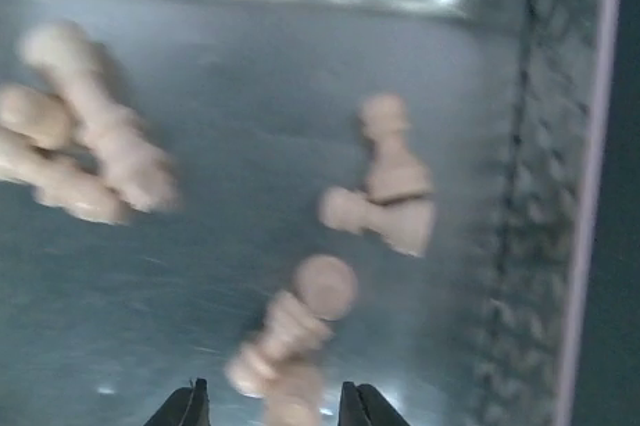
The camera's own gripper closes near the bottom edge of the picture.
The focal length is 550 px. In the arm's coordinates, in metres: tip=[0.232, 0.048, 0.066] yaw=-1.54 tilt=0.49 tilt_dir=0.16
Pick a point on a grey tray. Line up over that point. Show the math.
Grey tray: at (3, 336)
Where the gripper would land: (285, 363)
Gap right in the image: about -0.084 m
Gap up in the image: about 0.005 m
Image right, in the arm's axes = (cos(yaw), sin(yaw)) = (cos(-1.54), sin(-1.54)) = (0.031, -1.000)
Image up, in the arm's axes = (-sin(yaw), cos(yaw)) = (1.000, 0.031)
Move = gap right * image right + gap up * image up = -0.084 * (0.031, -1.000) + 0.005 * (1.000, 0.031) = (0.002, 0.084) m
New position = tip + move = (0.232, 0.048) + (0.002, 0.084) = (0.234, 0.132) m
Length of the move = sqrt(0.002^2 + 0.084^2) = 0.084 m
Already lined up (within 0.02 m)? 0.084 >= 0.02, so no
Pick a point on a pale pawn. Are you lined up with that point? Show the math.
Pale pawn: at (404, 225)
Where the gripper would land: (285, 363)
Gap right in the image: about 0.030 m
Gap up in the image: about 0.035 m
Image right, in the arm's axes = (cos(yaw), sin(yaw)) = (cos(-1.54), sin(-1.54)) = (0.031, -1.000)
Image up, in the arm's axes = (-sin(yaw), cos(yaw)) = (1.000, 0.031)
Move = gap right * image right + gap up * image up = 0.030 * (0.031, -1.000) + 0.035 * (1.000, 0.031) = (0.036, -0.029) m
New position = tip + move = (0.232, 0.048) + (0.036, -0.029) = (0.268, 0.019) m
Length of the move = sqrt(0.036^2 + (-0.029)^2) = 0.046 m
Lined up (within 0.02 m)? 0.046 >= 0.02, so no
